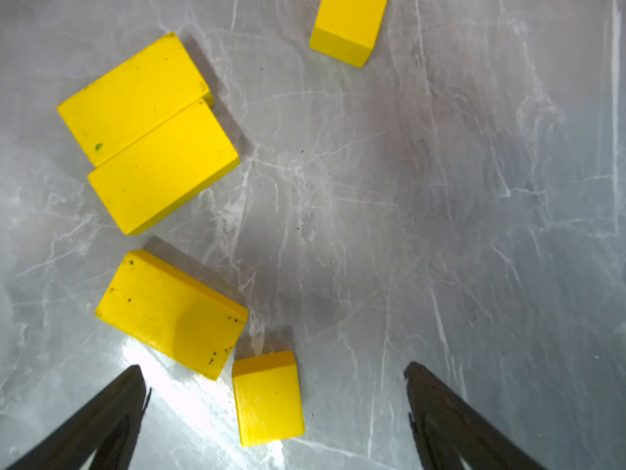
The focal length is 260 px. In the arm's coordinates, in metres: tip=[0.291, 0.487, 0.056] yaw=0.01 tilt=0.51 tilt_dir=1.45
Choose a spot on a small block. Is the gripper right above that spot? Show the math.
Small block: pixel (269, 400)
Going straight down, the gripper lands at: (272, 339)
Gap right in the picture ≈ -0.001 m
Gap up in the picture ≈ -0.021 m
Picture right, in the arm's axes = (cos(yaw), sin(yaw)) = (cos(0.01), sin(0.01)) = (1.000, 0.010)
Picture up, in the arm's axes = (-sin(yaw), cos(yaw)) = (-0.010, 1.000)
Move = gap right × picture right + gap up × picture up = -0.001 × (1.000, 0.010) + (-0.021) × (-0.010, 1.000) = (-0.001, -0.021) m
Target = tip + move = (0.291, 0.487) + (-0.001, -0.021) = (0.290, 0.466) m
Distance to move = √((-0.001)² + (-0.021)²) = 0.021 m
Lined up (within 0.02 m)? 0.021 ≥ 0.02, so no
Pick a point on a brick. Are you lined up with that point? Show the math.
Brick: pixel (171, 313)
Going straight down, the gripper lands at: (272, 339)
Gap right in the picture ≈ -0.045 m
Gap up in the picture ≈ 0.016 m
Picture right, in the arm's axes = (cos(yaw), sin(yaw)) = (cos(0.01), sin(0.01)) = (1.000, 0.010)
Picture up, in the arm's axes = (-sin(yaw), cos(yaw)) = (-0.010, 1.000)
Move = gap right × picture right + gap up × picture up = -0.045 × (1.000, 0.010) + 0.016 × (-0.010, 1.000) = (-0.045, 0.016) m
Target = tip + move = (0.291, 0.487) + (-0.045, 0.016) = (0.246, 0.503) m
Distance to move = √((-0.045)² + 0.016²) = 0.048 m
Lined up (within 0.02 m)? 0.048 ≥ 0.02, so no
